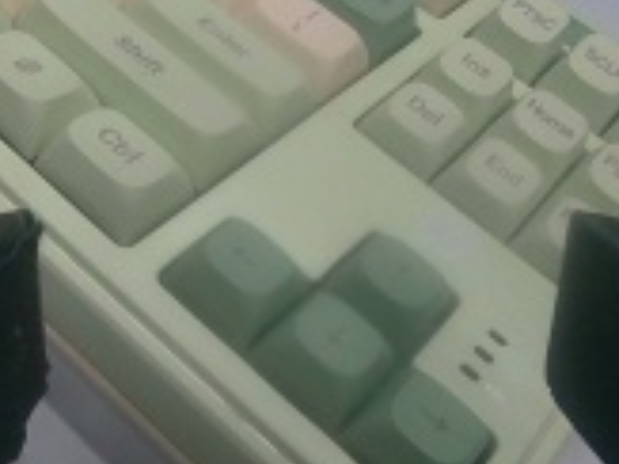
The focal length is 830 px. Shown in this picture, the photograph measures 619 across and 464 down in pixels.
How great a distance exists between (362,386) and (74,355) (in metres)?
0.05

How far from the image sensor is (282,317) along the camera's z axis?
13.3cm

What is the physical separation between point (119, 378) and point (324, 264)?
0.04 m

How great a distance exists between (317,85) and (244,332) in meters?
0.06

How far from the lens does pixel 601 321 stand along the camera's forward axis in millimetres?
93

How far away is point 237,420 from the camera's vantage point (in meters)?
0.12

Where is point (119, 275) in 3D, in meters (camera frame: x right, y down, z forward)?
(-0.031, 0.007, 0.131)

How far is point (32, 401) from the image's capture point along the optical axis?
9.2 centimetres

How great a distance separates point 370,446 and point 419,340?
0.077 feet

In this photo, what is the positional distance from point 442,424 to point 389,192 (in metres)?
0.05

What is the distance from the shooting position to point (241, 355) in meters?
0.13

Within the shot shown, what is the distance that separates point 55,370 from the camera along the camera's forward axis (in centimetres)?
13.9

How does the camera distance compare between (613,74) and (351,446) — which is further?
(613,74)

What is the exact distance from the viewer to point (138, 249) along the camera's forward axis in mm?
135

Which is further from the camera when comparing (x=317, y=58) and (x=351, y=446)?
(x=317, y=58)

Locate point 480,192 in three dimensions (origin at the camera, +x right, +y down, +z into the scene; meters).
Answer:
(0.032, -0.008, 0.162)

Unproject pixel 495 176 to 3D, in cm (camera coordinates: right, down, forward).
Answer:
(3.5, -1.1, 16.4)

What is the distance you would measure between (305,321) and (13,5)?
84 mm

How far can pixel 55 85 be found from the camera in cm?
14.1

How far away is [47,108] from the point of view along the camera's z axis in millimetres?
139

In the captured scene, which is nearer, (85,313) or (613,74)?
(85,313)
